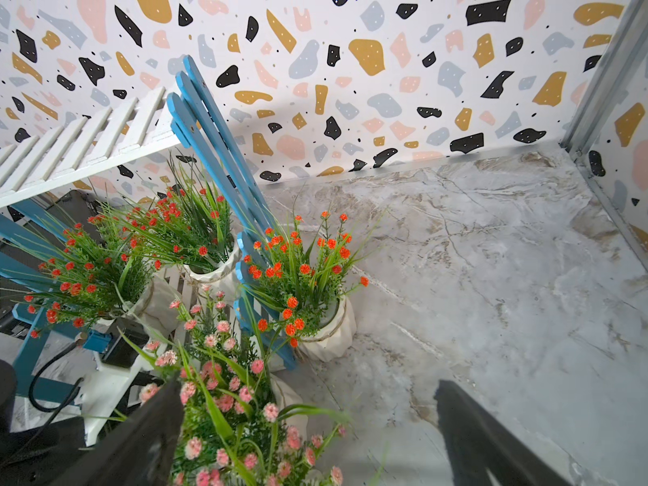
- Please report the distance between the lens and the spot at pixel (485,468). Tell me briefly.
- About 7.6 centimeters from the camera.
- Tell me how much more distant the spot at pixel (623,216) is than the spot at pixel (611,383). Answer in a sentence.
- It's 14.0 centimeters farther away.
- The spot at pixel (285,211) vs the spot at pixel (399,68): is the first one farther from the camera? Write 1 for yes and 0 for no.
- 1
- If I'm looking through this camera, how far away is the spot at pixel (356,23)? Tell me briefly.
- Around 39.3 centimeters.
